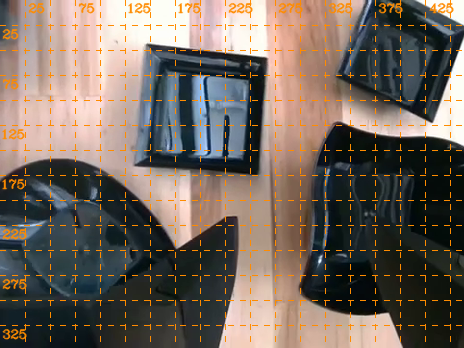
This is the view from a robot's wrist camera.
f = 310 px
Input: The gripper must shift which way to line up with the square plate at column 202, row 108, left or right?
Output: left
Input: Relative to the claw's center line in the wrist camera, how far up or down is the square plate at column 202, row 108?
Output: 3.0 cm up
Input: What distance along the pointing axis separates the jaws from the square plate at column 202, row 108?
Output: 7.0 cm
